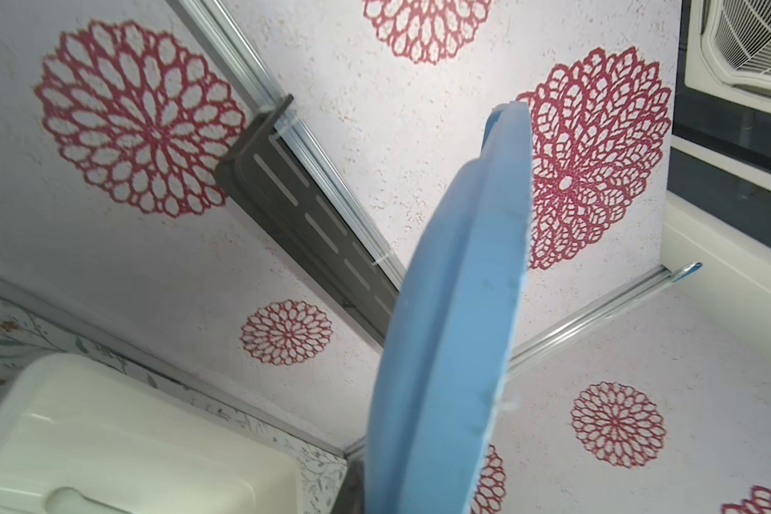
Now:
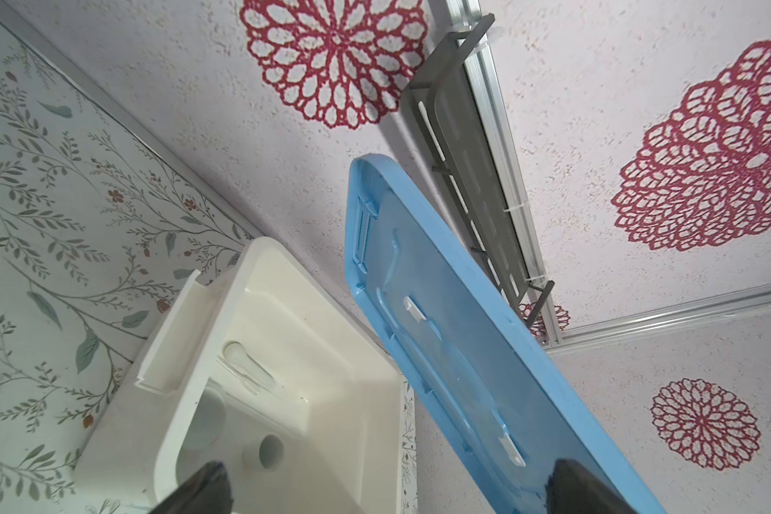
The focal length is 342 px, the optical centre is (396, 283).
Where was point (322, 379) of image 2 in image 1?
[200, 492]
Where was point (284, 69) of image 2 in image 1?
[107, 169]
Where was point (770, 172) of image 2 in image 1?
[580, 190]
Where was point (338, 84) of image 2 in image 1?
[170, 175]
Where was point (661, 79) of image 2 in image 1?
[464, 130]
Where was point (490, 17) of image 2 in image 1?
[289, 97]
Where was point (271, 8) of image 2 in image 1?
[77, 114]
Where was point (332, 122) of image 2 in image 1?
[175, 212]
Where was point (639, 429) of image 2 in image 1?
[567, 448]
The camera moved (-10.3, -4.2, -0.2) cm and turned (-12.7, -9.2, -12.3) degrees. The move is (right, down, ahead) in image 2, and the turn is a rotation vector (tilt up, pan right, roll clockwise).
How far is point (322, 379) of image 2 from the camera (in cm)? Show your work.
Match in image 1: (200, 492)
Lens distortion: small, but non-square pixels can throw off triangulation
Depth ≈ 53.7 cm
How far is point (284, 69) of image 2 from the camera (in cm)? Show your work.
Match in image 1: (107, 169)
Lens distortion: small, but non-square pixels can throw off triangulation
Depth ≈ 42.0 cm
